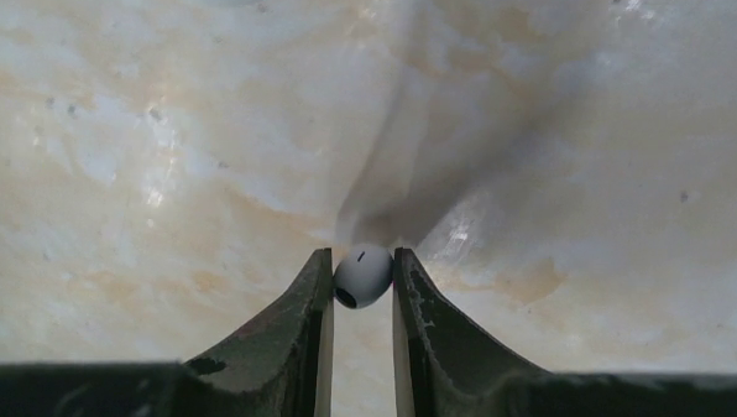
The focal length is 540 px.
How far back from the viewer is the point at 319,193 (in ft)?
0.486

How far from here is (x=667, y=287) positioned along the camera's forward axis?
0.138 meters

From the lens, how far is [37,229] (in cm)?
20.2

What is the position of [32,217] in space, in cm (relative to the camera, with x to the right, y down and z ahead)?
(-12.3, 0.3, 19.7)

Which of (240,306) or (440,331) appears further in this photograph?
(240,306)

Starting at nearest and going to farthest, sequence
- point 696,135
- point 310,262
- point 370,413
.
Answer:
point 696,135
point 310,262
point 370,413

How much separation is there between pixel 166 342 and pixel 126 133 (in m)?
0.118

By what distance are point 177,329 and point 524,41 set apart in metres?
0.185

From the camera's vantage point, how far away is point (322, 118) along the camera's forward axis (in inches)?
5.12

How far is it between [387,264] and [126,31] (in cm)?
8.7

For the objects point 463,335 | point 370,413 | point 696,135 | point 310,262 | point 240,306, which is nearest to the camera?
point 463,335

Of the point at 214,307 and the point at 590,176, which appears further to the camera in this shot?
the point at 214,307

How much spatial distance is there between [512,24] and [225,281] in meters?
0.134

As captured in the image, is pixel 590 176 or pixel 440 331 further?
pixel 590 176

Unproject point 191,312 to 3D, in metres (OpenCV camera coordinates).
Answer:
(-0.069, 0.040, 0.213)

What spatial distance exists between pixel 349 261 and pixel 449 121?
0.046 meters

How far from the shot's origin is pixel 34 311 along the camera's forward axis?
0.253m

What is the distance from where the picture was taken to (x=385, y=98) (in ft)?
0.398

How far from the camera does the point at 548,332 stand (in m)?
0.162

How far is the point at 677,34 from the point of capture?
9.4 cm

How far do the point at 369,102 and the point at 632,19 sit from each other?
0.187 feet

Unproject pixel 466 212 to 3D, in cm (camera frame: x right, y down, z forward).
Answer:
(2.6, 0.1, 13.8)

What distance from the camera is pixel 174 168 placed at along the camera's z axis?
158 mm
